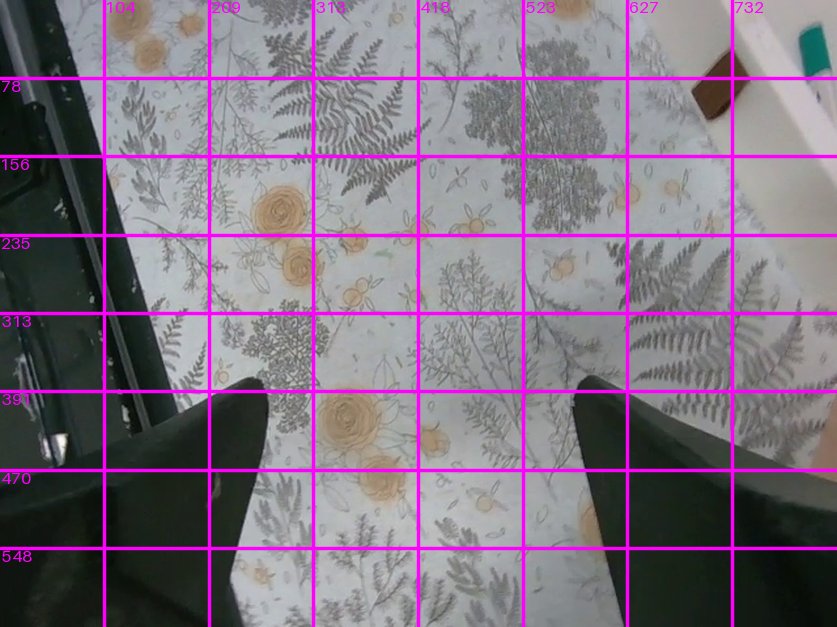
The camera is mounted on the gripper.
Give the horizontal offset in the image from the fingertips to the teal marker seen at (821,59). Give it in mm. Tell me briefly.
Around 226 millimetres right.
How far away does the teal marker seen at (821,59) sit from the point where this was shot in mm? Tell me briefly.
Somewhere near 316 millimetres.
